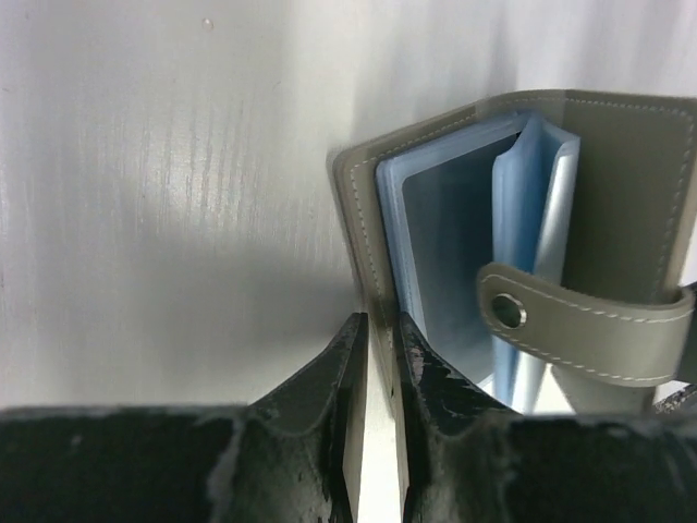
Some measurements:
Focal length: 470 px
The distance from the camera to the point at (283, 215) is 13 centimeters.
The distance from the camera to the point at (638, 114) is 11 centimeters.
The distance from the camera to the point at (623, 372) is 10 centimeters.
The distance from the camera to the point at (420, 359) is 10 centimeters.
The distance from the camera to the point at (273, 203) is 12 centimeters.
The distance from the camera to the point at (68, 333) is 11 centimeters.
